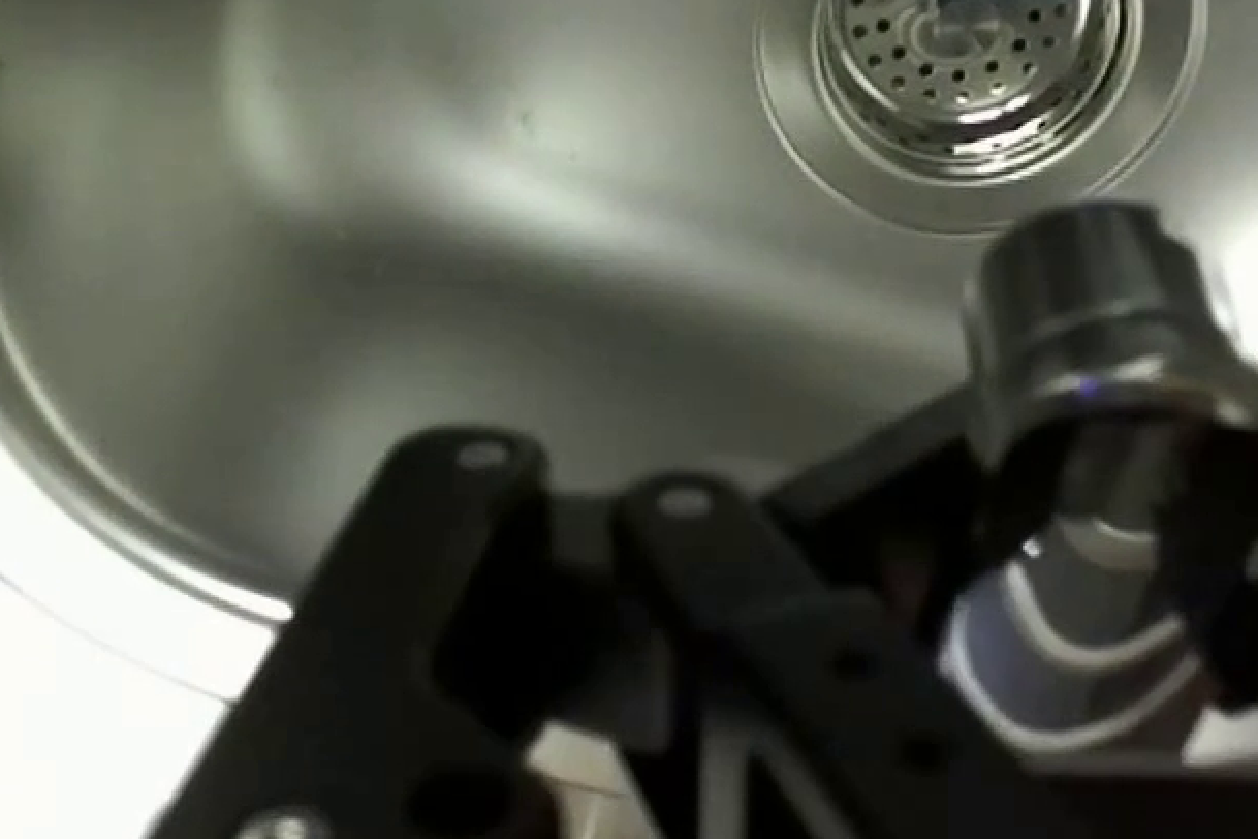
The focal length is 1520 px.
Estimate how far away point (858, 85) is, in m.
0.43
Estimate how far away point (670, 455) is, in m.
0.42
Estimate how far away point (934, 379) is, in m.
0.15
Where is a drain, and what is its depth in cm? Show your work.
Position in the image: (963, 102)
Endpoints: (761, 76), (1178, 107)
Span in the image = sqrt((1178 - 761)^2 + (107 - 76)^2) = 418 px
True span ≈ 11.8 cm
Depth = focal length * true span / span in the image = 1520 * 11.8 / 418 = 42.9 cm
